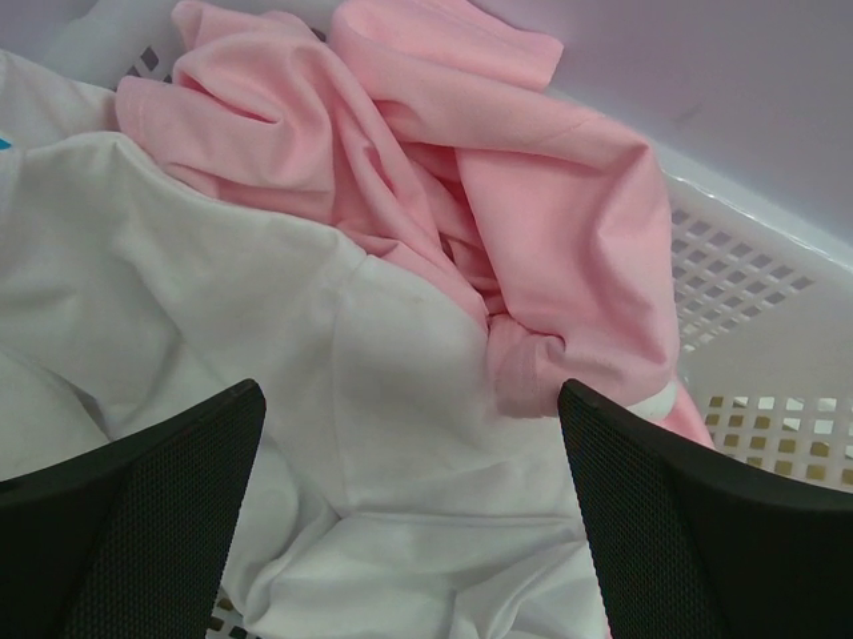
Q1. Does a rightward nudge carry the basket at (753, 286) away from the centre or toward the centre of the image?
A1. Away from the centre

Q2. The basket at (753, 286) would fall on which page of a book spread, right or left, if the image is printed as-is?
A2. Right

